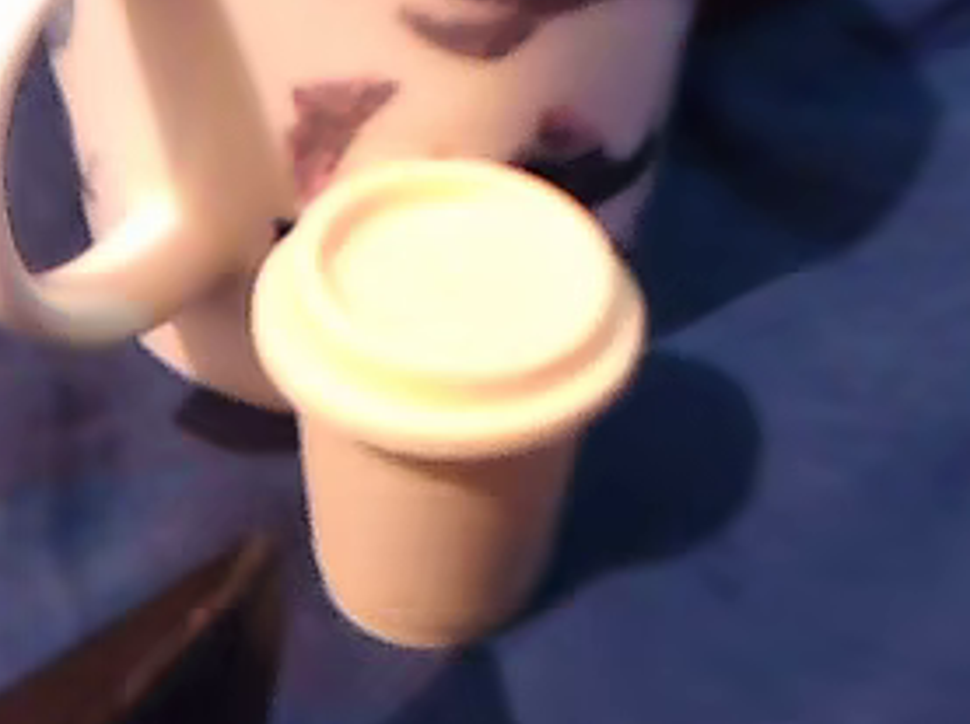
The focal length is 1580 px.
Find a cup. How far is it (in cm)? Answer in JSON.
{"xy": [446, 313], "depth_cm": 14.0}
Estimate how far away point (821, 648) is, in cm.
16.3
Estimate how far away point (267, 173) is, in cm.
16.3
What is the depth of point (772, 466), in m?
0.185
